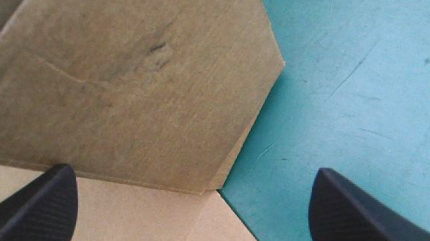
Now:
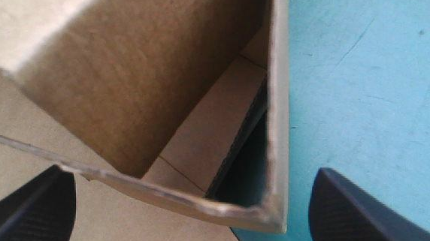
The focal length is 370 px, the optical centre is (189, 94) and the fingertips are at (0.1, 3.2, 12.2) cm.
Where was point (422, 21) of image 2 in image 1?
[429, 47]
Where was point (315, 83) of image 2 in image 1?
[308, 113]
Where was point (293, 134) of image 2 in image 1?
[284, 165]
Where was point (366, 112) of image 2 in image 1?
[360, 148]
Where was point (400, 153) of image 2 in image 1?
[393, 194]
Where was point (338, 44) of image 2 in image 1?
[335, 70]
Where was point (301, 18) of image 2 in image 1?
[298, 40]
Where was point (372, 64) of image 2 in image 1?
[370, 94]
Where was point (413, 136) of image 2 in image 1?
[408, 176]
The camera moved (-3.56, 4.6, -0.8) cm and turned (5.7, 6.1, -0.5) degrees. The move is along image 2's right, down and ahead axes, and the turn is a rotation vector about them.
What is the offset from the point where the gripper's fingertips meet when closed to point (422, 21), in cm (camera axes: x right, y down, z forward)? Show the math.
Match in image 1: (429, 47)
Lens distortion: small
Without the rotation = (429, 47) rotated by (-5.7, -6.1, 0.5) degrees = (375, 88)
Disparity in y = 88 − 21 = 67 px
Pixels from centre = 88 − 94 = -6 px
Depth = (focal length × move down − pixels from centre × move ahead) ÷ disparity = (370 × 4.6 − (-6) × (-0.8)) ÷ 67 = (1702 − 4.8) ÷ 67 = 1697.2 ÷ 67 = 25.3 cm
Right of the camera ≈ 15.7 cm
Down from the camera ≈ -4.9 cm
From the fingertips = (right, down, depth) − fingertips = (15.7, -4.9, 25.3) − (0.1, 3.2, 12.2) = (15.6, -8.1, 13.1) cm
Would the fingertips close on that exact spot? no
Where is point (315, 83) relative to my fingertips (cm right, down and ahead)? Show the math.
Match in image 1: (308, 113)
Lens distortion: small
Without the rotation = (308, 113) rotated by (-5.7, -6.1, 0.5) degrees = (266, 150)
Disparity in y = 150 − 83 = 67 px
Pixels from centre = 150 − 94 = 56 px
Depth = (focal length × move down − pixels from centre × move ahead) ÷ disparity = (370 × 4.6 − 56 × (-0.8)) ÷ 67 = (1702 − (-44.8)) ÷ 67 = 1746.8 ÷ 67 = 26.1 cm
Right of the camera = (x − centre x) × depth ÷ focal length = (315 − 189) × 26.1 ÷ 370 = 8.9 cm
Down from the camera = (y − centre y) × depth ÷ focal length = (83 − 94) × 26.1 ÷ 370 = -0.8 cm
From the fingertips = (right, down, depth) − fingertips = (8.9, -0.8, 26.1) − (0.1, 3.2, 12.2) = (8.8, -4.0, 13.9) cm
Would the fingertips close on that exact spot? no
